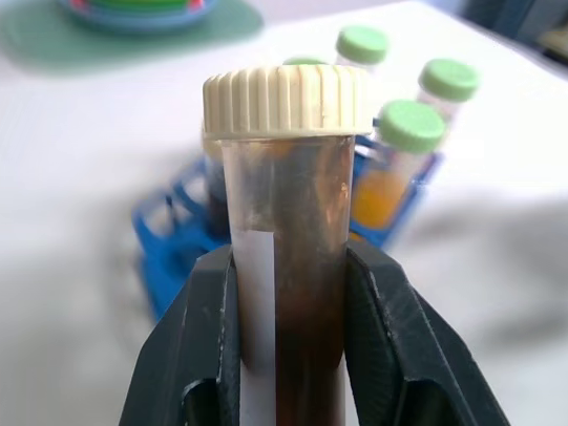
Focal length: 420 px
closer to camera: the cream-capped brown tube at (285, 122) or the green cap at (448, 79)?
The cream-capped brown tube
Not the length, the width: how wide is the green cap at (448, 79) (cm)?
About 3.5 centimeters
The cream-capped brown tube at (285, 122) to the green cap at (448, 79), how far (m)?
About 0.225 meters
